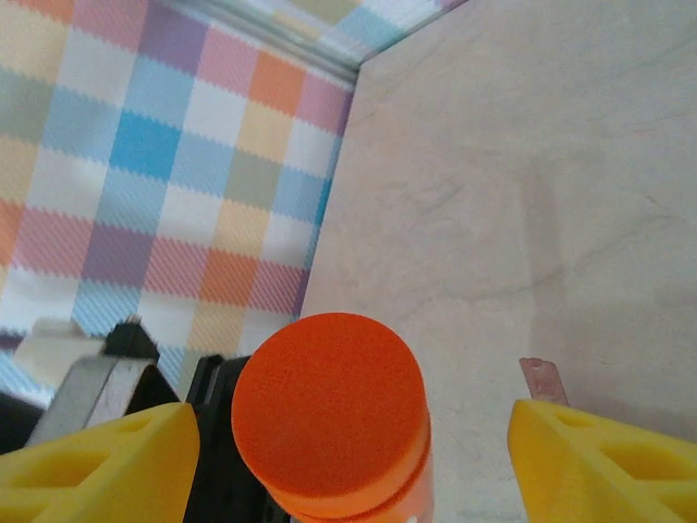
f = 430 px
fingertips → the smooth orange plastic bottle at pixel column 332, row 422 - 0.7 centimeters
